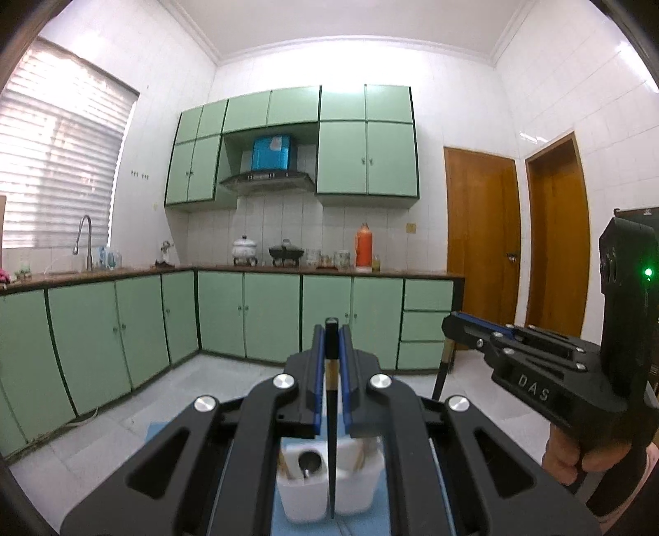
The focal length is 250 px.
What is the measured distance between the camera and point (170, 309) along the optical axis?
1610 mm

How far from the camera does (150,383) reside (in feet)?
4.323

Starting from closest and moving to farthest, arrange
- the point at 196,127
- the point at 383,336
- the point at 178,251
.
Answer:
the point at 383,336 → the point at 196,127 → the point at 178,251

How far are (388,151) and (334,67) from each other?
4.945ft

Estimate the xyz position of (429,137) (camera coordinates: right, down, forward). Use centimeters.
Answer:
(98.9, -134.8, 216.1)

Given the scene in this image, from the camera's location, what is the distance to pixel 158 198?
197.1cm

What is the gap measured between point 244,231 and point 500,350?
2.549m

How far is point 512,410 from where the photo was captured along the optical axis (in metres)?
1.114

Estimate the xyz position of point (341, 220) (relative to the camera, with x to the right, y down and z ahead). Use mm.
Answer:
(97, -465, 2318)

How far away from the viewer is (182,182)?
2.020m

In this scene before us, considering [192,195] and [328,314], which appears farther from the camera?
[192,195]

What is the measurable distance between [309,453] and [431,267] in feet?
7.198

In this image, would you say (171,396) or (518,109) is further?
(518,109)

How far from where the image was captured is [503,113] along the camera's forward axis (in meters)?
2.010

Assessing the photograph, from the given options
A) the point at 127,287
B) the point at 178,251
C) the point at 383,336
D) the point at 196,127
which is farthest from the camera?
the point at 178,251

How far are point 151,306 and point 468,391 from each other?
7.463 feet

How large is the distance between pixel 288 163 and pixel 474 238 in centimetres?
188.8

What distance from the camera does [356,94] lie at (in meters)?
1.772

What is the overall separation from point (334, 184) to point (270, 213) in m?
0.824

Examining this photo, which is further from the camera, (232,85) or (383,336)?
(232,85)

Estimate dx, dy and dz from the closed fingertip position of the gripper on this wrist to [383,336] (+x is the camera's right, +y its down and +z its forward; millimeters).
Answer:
(383, 439, 1651)

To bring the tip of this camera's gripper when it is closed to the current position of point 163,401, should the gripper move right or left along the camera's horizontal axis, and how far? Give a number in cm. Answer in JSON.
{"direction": "left", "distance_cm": 104.1}

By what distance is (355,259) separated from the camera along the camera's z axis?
2059mm

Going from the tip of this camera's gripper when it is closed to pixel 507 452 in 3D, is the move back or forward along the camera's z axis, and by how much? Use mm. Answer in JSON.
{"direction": "back", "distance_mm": 90}

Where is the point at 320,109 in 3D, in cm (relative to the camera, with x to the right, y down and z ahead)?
(-9.2, -135.6, 182.0)

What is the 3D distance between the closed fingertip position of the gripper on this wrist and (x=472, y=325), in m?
0.101

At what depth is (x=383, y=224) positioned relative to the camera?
2277 mm
